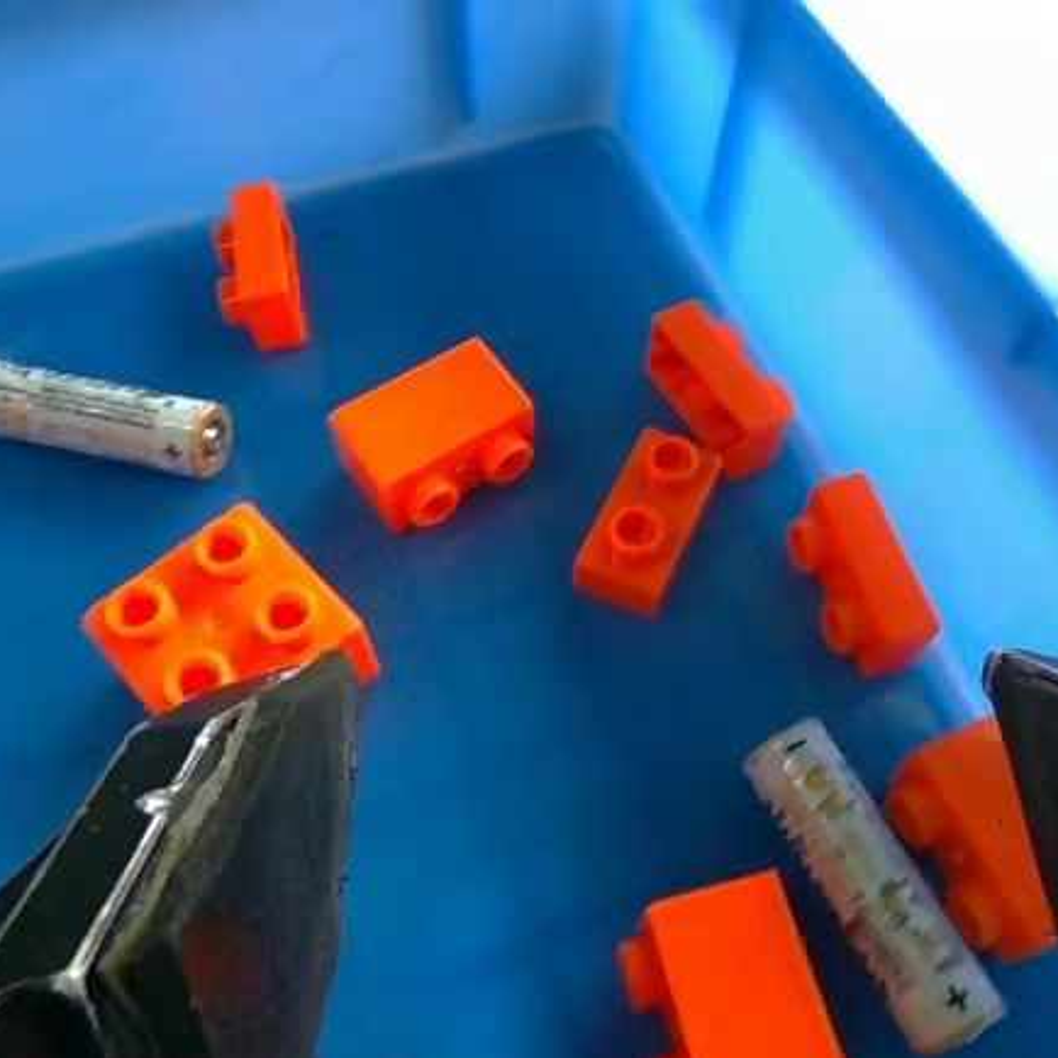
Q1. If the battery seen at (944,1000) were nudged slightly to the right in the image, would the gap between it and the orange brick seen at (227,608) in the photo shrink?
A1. No.

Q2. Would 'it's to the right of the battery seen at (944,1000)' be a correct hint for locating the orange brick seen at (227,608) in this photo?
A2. No.

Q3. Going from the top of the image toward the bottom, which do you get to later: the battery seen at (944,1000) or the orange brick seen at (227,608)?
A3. The battery.

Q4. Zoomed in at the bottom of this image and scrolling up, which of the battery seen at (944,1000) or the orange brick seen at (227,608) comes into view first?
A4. The battery.

